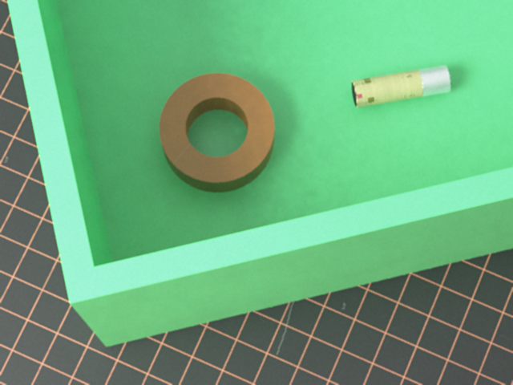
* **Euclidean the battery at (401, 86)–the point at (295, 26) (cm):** 6.8
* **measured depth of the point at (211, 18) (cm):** 65.5
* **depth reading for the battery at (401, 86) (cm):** 62.9
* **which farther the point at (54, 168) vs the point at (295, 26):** point at (295, 26)
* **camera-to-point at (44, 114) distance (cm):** 51.7
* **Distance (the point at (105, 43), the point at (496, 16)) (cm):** 21.1
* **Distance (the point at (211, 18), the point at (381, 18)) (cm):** 9.1
